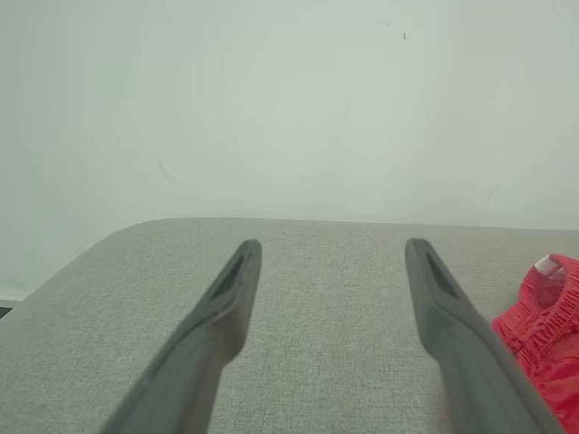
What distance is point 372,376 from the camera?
0.242 m

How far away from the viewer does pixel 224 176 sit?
65.9 centimetres

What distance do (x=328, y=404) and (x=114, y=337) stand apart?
185 mm

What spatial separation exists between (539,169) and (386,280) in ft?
1.455

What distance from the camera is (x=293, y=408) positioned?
0.744 feet

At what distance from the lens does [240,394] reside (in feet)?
0.784

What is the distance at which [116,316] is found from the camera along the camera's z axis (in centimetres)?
32.4

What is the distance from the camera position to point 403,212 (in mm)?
640

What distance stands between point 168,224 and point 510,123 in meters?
0.562

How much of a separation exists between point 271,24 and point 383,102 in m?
0.210

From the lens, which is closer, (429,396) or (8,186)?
(429,396)

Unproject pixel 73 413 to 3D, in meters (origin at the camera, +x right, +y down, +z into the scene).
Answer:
(-0.141, 0.129, 0.237)

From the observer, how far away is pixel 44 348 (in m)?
0.297

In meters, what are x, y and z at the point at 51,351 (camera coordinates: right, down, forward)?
(-0.188, 0.107, 0.294)

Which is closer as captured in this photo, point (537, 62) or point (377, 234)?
point (377, 234)

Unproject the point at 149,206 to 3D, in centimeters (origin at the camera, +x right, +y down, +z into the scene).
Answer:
(-25.7, -1.8, 69.7)

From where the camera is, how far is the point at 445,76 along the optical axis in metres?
0.557

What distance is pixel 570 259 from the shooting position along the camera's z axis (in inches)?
10.04

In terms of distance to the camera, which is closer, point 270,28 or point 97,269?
point 97,269

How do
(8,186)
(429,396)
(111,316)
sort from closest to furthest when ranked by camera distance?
1. (429,396)
2. (111,316)
3. (8,186)

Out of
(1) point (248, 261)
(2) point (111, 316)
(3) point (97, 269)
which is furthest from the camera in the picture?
(3) point (97, 269)

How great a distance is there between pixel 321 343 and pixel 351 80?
17.61 inches

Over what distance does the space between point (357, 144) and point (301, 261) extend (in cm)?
30.2
